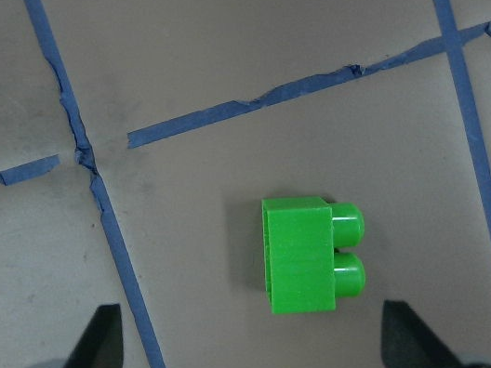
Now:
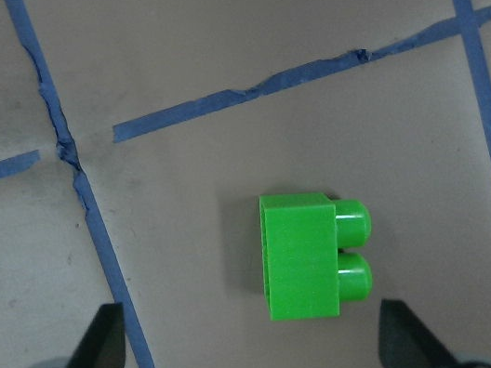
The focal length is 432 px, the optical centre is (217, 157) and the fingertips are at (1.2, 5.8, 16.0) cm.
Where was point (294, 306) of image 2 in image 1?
[293, 301]
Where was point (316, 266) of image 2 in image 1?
[314, 264]
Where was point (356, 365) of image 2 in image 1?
[351, 357]
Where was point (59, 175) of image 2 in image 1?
[77, 178]
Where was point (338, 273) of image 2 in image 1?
[334, 271]
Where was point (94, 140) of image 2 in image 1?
[110, 146]
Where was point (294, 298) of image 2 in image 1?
[293, 294]
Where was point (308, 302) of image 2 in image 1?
[306, 297]
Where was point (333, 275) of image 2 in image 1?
[329, 273]
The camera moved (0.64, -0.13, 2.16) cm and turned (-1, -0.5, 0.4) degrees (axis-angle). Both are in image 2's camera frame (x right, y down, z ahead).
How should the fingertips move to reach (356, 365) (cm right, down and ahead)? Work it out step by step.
Match in image 1: (351, 357)
Lens distortion: small
Corrected for the turn = (351, 357) rotated by (1, 0.5, -0.4) degrees = (355, 348)
Parallax in y = 348 - 365 = -17 px
Pixels from centre = 348 - 157 = 191 px
Depth = (focal length * move down - pixels from centre * move ahead) / parallax = (432 * (-0.13) - 191 * 2.16) / (-17) = (-56.16 - 412.56) / (-17) = -468.72 / (-17) = 27.6 cm
Right of the camera = (x - centre x) * depth / focal length = (356 - 217) * 27.6 / 432 = 8.9 cm
Down from the camera = (y - centre y) * depth / focal length = (365 - 157) * 27.6 / 432 = 13.3 cm
From the fingertips = (right, down, depth) - fingertips = (8.9, 13.3, 27.6) - (1.2, 5.8, 16.0) = (7.7, 7.5, 11.6) cm
Would closing now pinch that exact spot? no
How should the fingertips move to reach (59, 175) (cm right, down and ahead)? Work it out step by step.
Match in image 1: (77, 178)
Lens distortion: small
Corrected for the turn = (77, 178) rotated by (1, 0.5, -0.4) degrees = (81, 171)
Parallax in x = 81 - 59 = 22 px
Pixels from centre = 81 - 217 = -136 px
Depth = (focal length * move right - pixels from centre * move ahead) / parallax = (432 * 0.64 - (-136) * 2.16) / 22 = (276.48 - (-293.76)) / 22 = 570.24 / 22 = 25.9 cm
Right of the camera = (x - centre x) * depth / focal length = (59 - 217) * 25.9 / 432 = -9.5 cm
Down from the camera = (y - centre y) * depth / focal length = (175 - 157) * 25.9 / 432 = 1.1 cm
From the fingertips = (right, down, depth) - fingertips = (-9.5, 1.1, 25.9) - (1.2, 5.8, 16.0) = (-10.7, -4.7, 9.9) cm
Would closing now pinch that exact spot? no
